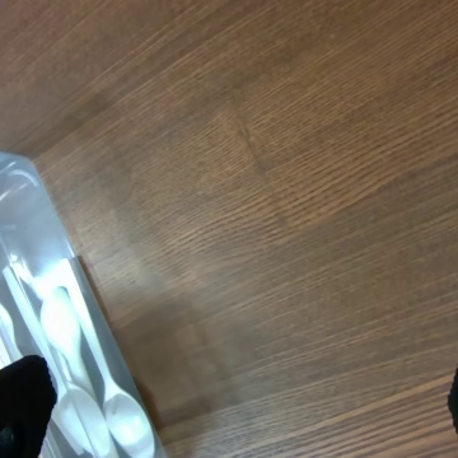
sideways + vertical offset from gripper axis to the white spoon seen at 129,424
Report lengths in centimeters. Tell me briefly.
It's 9.4 cm to the left and 19.5 cm down.
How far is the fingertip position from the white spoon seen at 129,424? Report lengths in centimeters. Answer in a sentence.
The Euclidean distance from the gripper fingertips to the white spoon seen at 129,424 is 26.3 cm.
